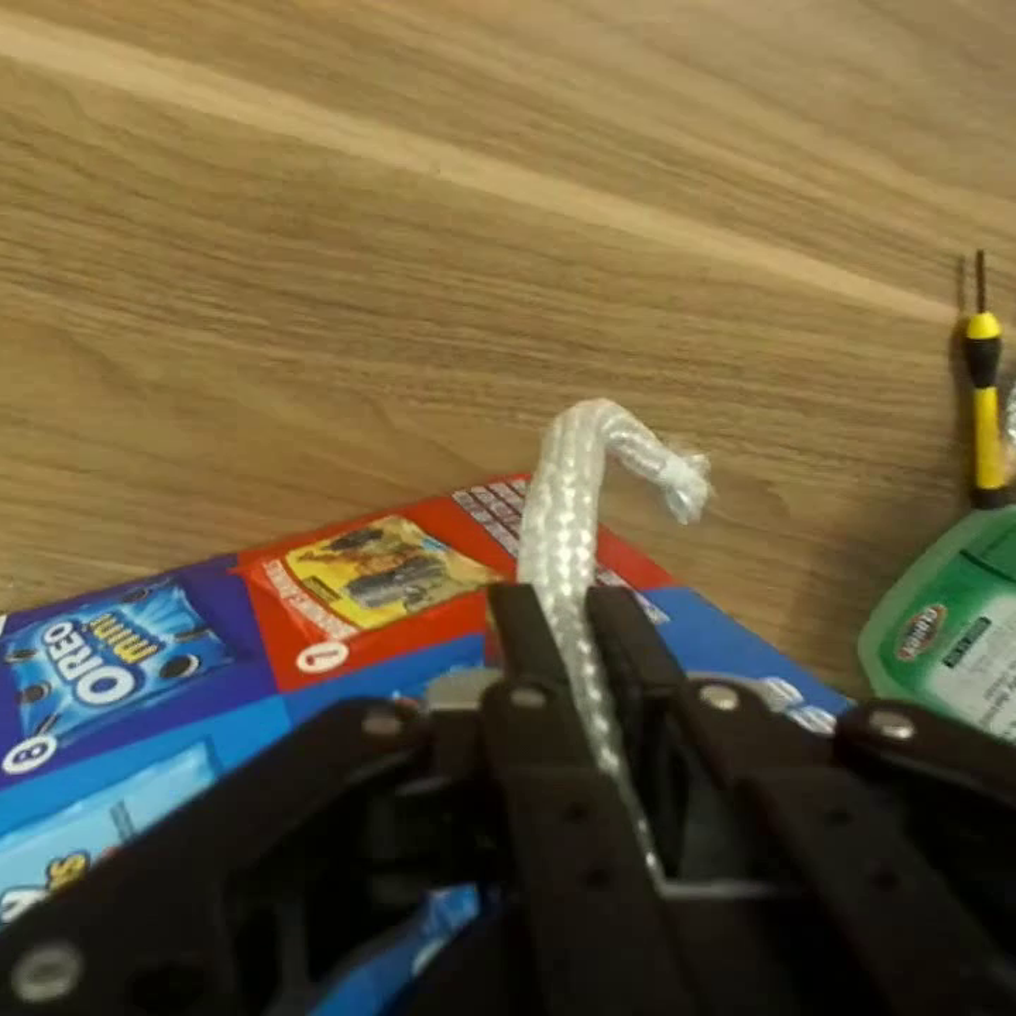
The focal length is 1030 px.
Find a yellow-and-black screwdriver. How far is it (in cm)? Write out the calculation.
Pixel: (984, 326)
Edge pixels: (980, 250), (987, 507)
Apparent size = √((987 - 980)² + (507 - 250)²) = 257 px
Real size ≈ 10.5 cm
Distance = focal length × real size / apparent size = 1030 × 10.5 / 257 = 42.1 cm
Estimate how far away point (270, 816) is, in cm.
10.3
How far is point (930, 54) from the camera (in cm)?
36.1
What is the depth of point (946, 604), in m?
0.40
